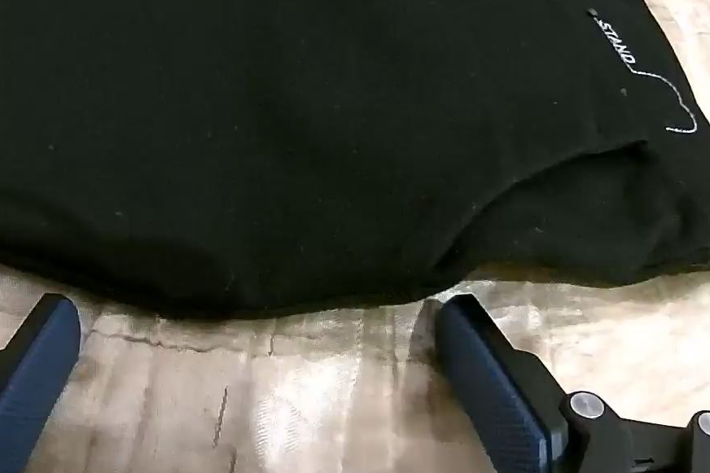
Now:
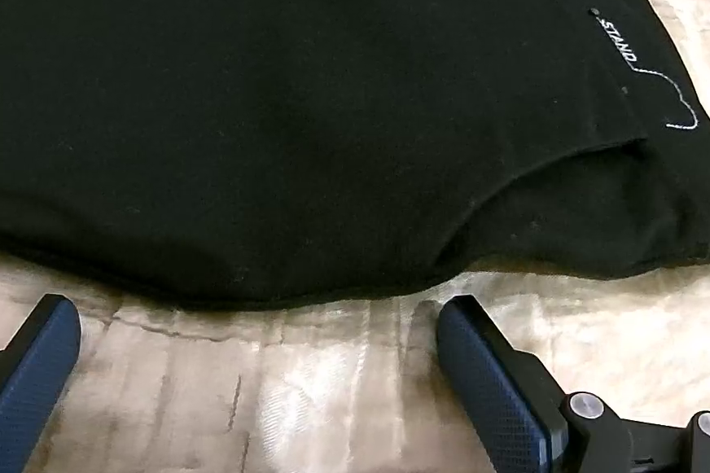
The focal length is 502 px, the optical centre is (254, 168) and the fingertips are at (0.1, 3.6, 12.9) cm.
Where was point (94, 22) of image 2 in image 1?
[78, 17]
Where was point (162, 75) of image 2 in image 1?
[148, 72]
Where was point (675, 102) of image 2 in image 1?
[674, 105]
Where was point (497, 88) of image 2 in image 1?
[493, 89]
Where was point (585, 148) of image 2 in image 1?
[586, 151]
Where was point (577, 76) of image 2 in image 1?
[576, 78]
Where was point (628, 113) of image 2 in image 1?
[628, 115]
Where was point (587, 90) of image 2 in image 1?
[586, 92]
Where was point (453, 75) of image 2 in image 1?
[448, 75]
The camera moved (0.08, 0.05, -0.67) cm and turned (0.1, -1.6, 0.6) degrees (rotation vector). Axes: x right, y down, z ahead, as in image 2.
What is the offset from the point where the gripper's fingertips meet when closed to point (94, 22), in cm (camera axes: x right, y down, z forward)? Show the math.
Same point in image 1: (78, 17)
Lens distortion: too large to triangulate
Depth by eye ≈ 17.9 cm
Right of the camera ≈ -6.1 cm
Down from the camera ≈ -5.6 cm
From the fingertips = (right, down, depth) − fingertips = (-6.1, -5.6, 17.9) − (0.1, 3.6, 12.9) = (-6.2, -9.2, 5.0) cm
Would closing now pinch that exact spot? no
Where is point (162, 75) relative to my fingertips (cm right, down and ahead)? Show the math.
Same point in image 1: (148, 72)
Lens distortion: small
Corrected for the turn = (148, 72) rotated by (-0.1, 1.6, -0.6) degrees = (162, 74)
Parallax in y = 74 − 75 = -1 px, too small to triangulate
Depth by eye ≈ 16.1 cm
Right of the camera = (x − centre x) × depth ÷ focal length = (162 − 254) × 16.1 ÷ 502 = -3.0 cm
Down from the camera = (y − centre y) × depth ÷ focal length = (75 − 168) × 16.1 ÷ 502 = -3.0 cm
From the fingertips = (right, down, depth) − fingertips = (-3.0, -3.0, 16.1) − (0.1, 3.6, 12.9) = (-3.1, -6.6, 3.2) cm
Would closing now pinch that exact spot? no
